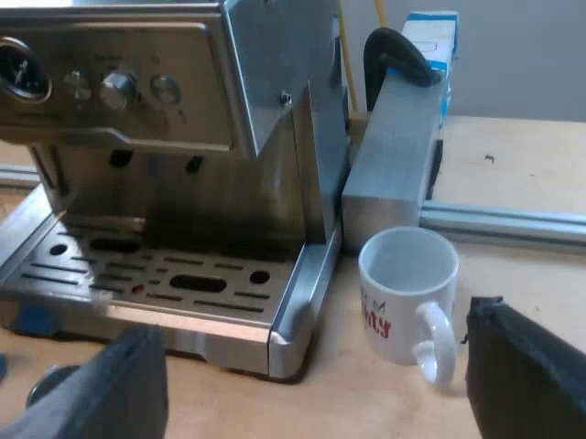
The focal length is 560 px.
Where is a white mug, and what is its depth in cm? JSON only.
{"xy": [407, 264], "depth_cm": 51.2}
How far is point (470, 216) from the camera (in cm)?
59.6
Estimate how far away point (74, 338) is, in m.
0.561
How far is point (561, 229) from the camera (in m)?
0.566
